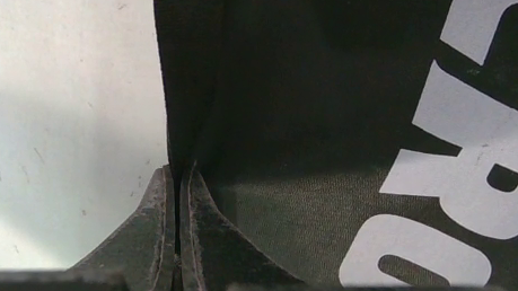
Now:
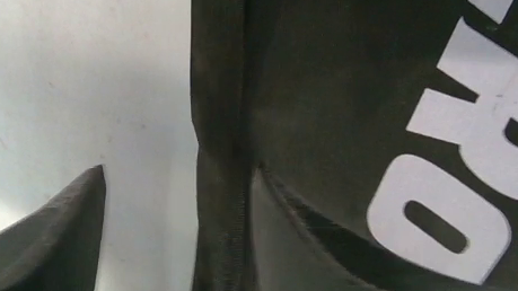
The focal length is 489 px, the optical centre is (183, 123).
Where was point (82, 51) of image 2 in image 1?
[123, 75]
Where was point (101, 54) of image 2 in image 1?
[141, 79]
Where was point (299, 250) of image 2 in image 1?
on the gripper
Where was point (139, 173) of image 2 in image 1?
hidden
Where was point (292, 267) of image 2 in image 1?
on the gripper
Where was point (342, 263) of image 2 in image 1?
on the gripper
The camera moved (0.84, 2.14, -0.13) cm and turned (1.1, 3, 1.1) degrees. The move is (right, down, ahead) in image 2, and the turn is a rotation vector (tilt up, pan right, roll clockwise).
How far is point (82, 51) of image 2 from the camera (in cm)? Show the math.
Same point in image 1: (123, 75)
Lens distortion: small
Corrected for the turn = (123, 75) rotated by (-1.1, -3, -1.1) degrees = (96, 86)
Disparity in y = 86 - 51 = 35 px
Pixels from centre = 86 - 123 = -37 px
Depth = (focal length × move down - pixels from centre × move ahead) / disparity = (489 × 2.14 - (-37) × (-0.13)) / 35 = (1046.46 - 4.81) / 35 = 1041.65 / 35 = 29.8 cm
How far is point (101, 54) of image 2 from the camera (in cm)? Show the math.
Same point in image 1: (141, 79)
Lens distortion: small
Corrected for the turn = (141, 79) rotated by (-1.1, -3, -1.1) degrees = (114, 89)
Disparity in y = 89 - 54 = 35 px
Pixels from centre = 89 - 123 = -34 px
Depth = (focal length × move down - pixels from centre × move ahead) / disparity = (489 × 2.14 - (-34) × (-0.13)) / 35 = (1046.46 - 4.42) / 35 = 1042.04 / 35 = 29.8 cm
